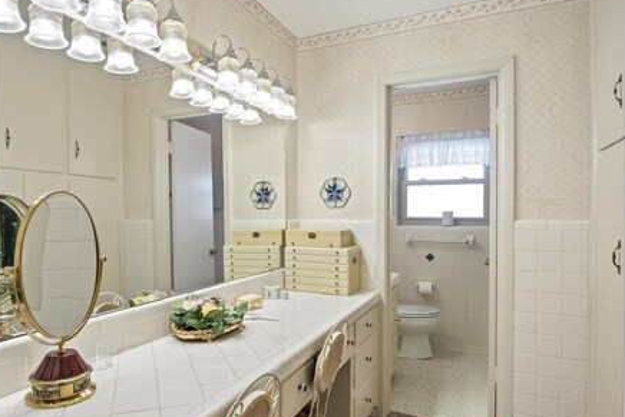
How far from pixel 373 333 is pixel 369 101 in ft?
4.62

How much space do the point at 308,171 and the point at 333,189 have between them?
8.4 inches

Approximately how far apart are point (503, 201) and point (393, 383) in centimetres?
158

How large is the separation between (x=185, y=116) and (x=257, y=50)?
78 centimetres

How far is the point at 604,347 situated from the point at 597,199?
688 millimetres

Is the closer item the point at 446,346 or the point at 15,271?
the point at 15,271

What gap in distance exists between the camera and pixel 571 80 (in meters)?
2.24

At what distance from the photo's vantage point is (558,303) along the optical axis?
224 cm

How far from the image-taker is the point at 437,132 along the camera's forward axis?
3.90 meters

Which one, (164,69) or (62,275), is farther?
(164,69)

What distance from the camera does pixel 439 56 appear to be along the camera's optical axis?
2491mm

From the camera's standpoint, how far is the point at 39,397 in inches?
37.2

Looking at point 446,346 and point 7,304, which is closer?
point 7,304

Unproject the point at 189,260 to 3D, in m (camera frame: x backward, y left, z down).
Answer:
(-1.79, 0.55, 0.23)

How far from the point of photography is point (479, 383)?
3.12m

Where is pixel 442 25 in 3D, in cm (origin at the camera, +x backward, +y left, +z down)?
(-248, -74, -106)

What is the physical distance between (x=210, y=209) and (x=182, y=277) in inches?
15.8

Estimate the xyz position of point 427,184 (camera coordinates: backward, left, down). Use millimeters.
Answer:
(-4024, -1079, -228)

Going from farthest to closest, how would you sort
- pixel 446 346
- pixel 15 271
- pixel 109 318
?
pixel 446 346 → pixel 109 318 → pixel 15 271

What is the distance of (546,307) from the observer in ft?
7.43

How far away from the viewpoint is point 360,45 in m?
2.64

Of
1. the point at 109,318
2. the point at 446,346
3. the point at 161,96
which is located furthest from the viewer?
the point at 446,346

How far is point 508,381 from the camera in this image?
2.32 meters
